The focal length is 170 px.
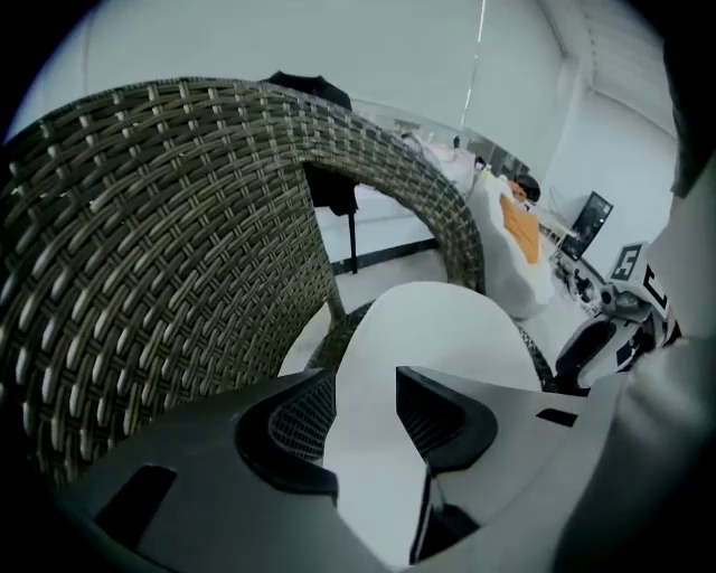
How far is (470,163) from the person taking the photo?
668 millimetres

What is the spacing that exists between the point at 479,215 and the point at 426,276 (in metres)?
0.435

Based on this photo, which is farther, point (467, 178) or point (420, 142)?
point (467, 178)

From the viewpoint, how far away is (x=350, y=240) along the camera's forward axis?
713 mm

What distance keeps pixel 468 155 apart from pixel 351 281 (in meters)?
0.911

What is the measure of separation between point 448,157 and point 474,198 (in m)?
0.260

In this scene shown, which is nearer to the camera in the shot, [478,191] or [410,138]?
[410,138]

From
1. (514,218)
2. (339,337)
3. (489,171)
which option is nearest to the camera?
(339,337)

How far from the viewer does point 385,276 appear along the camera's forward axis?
0.897m

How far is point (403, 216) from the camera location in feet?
2.493

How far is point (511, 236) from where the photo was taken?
0.592 m

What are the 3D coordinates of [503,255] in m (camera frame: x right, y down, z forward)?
(0.628, -0.128, 0.615)

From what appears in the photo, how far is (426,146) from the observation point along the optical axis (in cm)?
56.9

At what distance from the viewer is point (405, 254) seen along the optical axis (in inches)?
39.08

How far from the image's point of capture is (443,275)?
96.9cm

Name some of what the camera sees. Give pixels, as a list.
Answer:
- cushion (442,326)

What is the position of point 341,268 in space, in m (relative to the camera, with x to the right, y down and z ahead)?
(-0.100, -0.084, 0.842)

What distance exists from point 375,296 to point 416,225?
0.431 m
